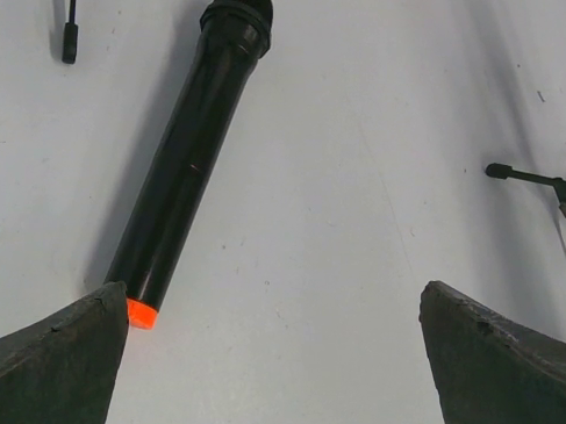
1. Order the point at (553, 174) and the point at (265, 354) by distance to the camera: which is closest?
The point at (265, 354)
2. Please report the distance between the lens and the point at (256, 271).
~33.1 centimetres
3. Depth-wise, the point at (363, 411) or the point at (145, 345): which comes first?
The point at (145, 345)
